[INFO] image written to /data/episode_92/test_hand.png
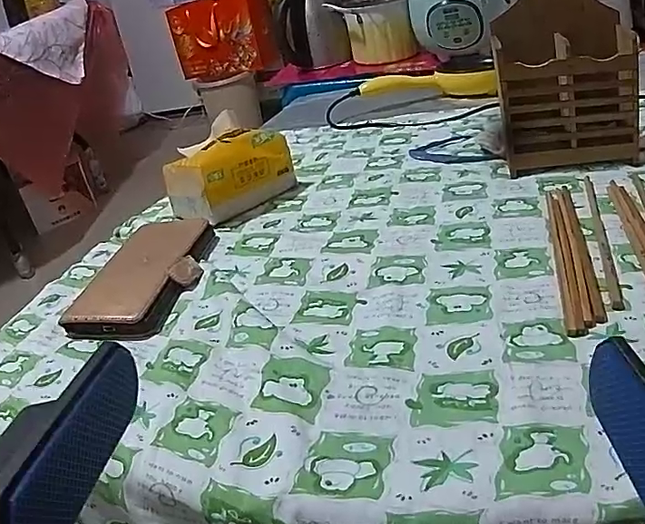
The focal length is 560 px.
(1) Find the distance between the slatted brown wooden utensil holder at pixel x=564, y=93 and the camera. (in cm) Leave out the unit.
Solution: 49.1
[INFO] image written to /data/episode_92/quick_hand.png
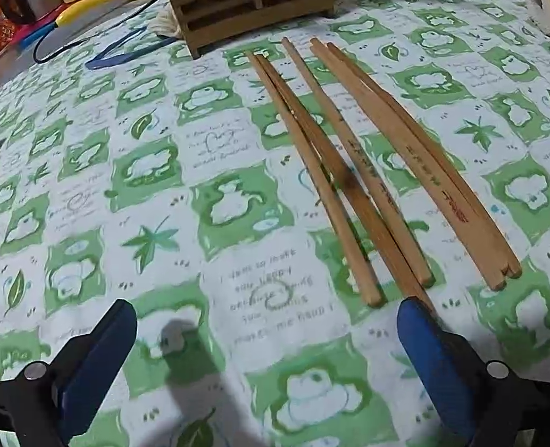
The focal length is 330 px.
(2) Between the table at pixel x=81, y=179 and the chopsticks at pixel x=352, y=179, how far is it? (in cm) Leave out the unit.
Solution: 16.7
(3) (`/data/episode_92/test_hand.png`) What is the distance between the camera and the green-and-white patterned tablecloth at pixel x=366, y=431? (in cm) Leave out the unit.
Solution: 28.3
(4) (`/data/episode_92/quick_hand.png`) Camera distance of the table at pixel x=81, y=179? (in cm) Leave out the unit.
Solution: 18.6
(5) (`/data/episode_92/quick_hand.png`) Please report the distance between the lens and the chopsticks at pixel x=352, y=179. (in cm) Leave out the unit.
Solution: 15.2
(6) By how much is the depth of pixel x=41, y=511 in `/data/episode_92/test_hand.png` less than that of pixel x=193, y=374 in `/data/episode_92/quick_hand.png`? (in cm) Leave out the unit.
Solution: 3.8
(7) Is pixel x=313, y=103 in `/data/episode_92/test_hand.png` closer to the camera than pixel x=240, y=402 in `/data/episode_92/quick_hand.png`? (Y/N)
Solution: N.
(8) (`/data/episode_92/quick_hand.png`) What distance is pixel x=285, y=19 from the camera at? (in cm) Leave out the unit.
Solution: 26.2
